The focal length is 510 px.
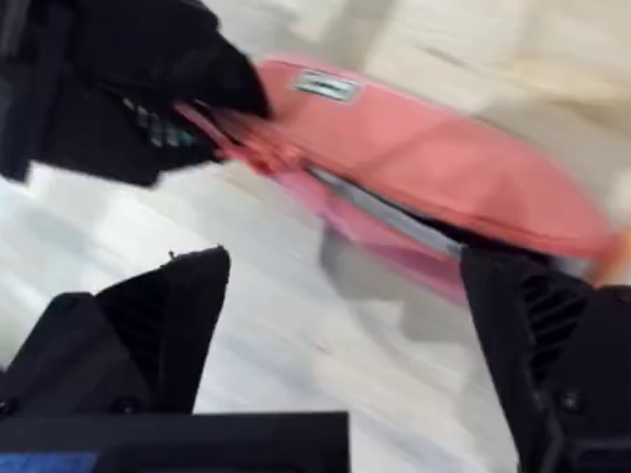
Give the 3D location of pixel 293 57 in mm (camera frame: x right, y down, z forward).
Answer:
(-14, -114, 325)

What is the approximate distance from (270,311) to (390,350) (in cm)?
9.0

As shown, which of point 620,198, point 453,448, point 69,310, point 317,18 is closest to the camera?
point 69,310

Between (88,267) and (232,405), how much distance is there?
15.8 centimetres

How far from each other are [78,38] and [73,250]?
0.259 m

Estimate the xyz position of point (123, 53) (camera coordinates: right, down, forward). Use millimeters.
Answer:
(-77, -73, 207)

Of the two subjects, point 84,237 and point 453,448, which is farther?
point 84,237

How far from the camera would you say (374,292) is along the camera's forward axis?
348 mm

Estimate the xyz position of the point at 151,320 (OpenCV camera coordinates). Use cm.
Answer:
(-4.6, 2.4, 14.8)

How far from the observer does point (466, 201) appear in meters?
0.236

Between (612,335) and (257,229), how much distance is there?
271mm

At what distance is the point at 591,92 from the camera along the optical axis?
11.21 inches

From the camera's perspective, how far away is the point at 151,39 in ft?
0.683

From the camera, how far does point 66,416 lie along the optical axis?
107 mm

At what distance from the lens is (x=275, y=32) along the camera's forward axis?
33.6 cm

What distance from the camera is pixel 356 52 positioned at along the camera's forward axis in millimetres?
322

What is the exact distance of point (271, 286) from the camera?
0.370 metres

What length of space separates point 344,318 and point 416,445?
0.103 m

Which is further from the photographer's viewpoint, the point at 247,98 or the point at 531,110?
the point at 531,110

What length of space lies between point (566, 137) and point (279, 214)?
0.621 feet

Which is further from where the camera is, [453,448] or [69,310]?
[453,448]

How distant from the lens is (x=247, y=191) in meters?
0.363

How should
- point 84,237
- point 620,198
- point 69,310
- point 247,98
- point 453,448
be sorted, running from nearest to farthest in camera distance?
point 69,310, point 247,98, point 620,198, point 453,448, point 84,237
